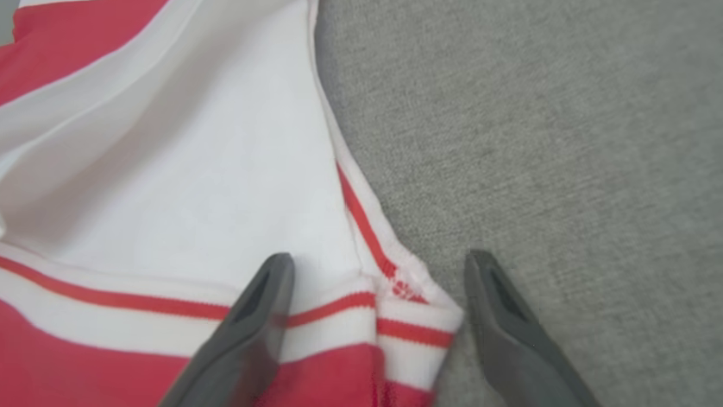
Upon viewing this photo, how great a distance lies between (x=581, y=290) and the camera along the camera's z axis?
86 mm

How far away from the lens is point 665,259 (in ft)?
0.269

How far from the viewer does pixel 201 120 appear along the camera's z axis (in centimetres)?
12.4

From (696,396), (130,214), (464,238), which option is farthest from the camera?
(130,214)

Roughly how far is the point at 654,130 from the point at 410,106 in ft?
0.188

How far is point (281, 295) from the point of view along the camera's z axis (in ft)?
0.289

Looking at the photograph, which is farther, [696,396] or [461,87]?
[461,87]

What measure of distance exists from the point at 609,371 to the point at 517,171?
45mm

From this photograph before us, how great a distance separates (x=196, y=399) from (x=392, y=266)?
4.4 cm

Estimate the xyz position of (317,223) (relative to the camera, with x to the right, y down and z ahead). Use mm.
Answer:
(-11, 5, 102)

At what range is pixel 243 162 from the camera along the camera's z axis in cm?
11.5

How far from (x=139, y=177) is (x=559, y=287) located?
0.114m

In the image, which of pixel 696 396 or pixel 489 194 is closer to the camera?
pixel 696 396

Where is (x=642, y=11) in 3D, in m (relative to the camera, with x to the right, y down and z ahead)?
(0.067, -0.046, 0.097)

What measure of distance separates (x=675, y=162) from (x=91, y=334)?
142 mm

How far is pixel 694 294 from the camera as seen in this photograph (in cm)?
7.8

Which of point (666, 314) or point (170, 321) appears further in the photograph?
point (170, 321)

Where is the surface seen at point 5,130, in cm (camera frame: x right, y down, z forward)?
(-9.1, -1.8, 10.7)

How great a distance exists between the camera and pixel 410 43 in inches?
4.76

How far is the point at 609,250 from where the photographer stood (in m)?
0.086

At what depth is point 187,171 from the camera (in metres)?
0.121

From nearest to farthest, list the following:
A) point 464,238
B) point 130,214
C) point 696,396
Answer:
point 696,396 → point 464,238 → point 130,214
